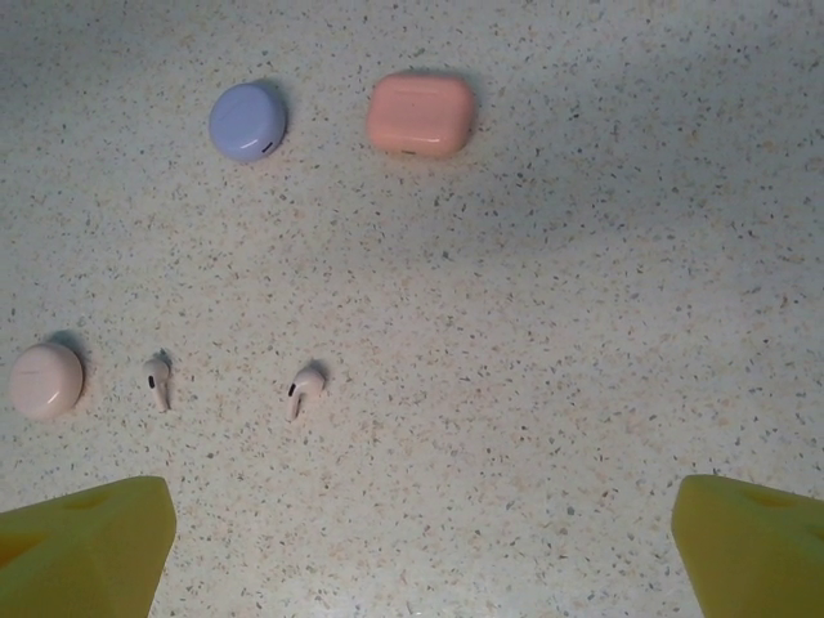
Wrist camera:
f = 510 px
the pale pink case located at x=421, y=115 width estimate (cm) = 5.8
distance between the pale pink case located at x=421, y=115 and the pale earbud located at x=307, y=385 (cm) = 15.9
